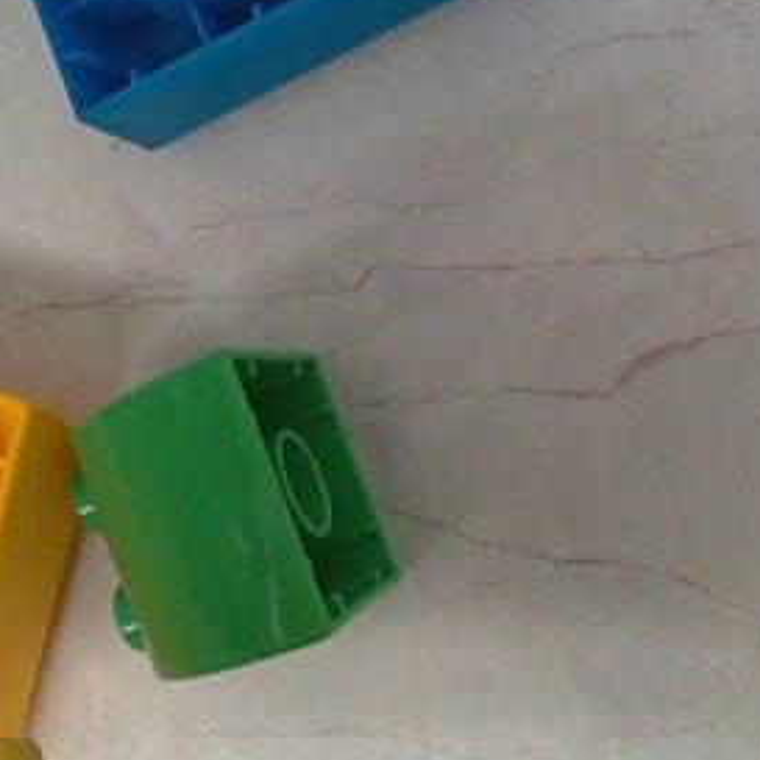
Query: Would the centre of the photo get closer to the small green brick at 238,508 if the small green brick at 238,508 were nudged slightly leftward?
Result: no
Query: Using clock directions with 12 straight ahead, is the small green brick at 238,508 nearer 3 o'clock or 9 o'clock for someone in front of the camera facing it?
Result: 3 o'clock
